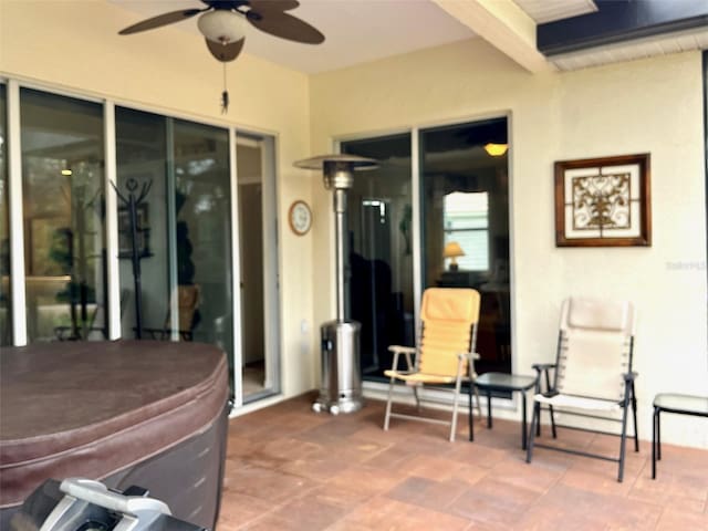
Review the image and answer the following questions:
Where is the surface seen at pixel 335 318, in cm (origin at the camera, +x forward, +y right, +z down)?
(553, -17, 50)

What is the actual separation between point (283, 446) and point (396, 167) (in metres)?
2.58

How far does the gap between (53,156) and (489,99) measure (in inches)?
125

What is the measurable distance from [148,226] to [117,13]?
4.76ft

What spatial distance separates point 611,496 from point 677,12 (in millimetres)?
2785

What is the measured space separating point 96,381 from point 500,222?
365 centimetres

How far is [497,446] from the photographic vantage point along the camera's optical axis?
157 inches

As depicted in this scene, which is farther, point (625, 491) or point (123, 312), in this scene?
point (123, 312)

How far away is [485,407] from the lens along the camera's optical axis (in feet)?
15.6

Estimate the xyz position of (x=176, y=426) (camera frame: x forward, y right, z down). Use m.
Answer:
(1.47, -0.45, 0.41)

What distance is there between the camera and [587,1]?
139 inches

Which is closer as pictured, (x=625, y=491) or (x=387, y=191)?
(x=625, y=491)

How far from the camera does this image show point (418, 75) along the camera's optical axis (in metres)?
4.97

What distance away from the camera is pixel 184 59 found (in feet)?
14.5

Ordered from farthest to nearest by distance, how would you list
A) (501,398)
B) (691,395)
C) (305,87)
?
(305,87)
(501,398)
(691,395)

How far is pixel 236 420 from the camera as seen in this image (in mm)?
4723

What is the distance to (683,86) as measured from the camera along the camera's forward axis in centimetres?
389

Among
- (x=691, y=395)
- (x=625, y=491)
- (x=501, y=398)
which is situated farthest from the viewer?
(x=501, y=398)

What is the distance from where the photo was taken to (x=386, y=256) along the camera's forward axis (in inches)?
210

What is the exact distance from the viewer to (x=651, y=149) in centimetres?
402

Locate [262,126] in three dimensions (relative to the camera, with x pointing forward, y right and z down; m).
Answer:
(5.12, -0.80, -1.21)

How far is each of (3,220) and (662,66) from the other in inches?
170

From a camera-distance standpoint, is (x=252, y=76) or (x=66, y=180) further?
(x=252, y=76)
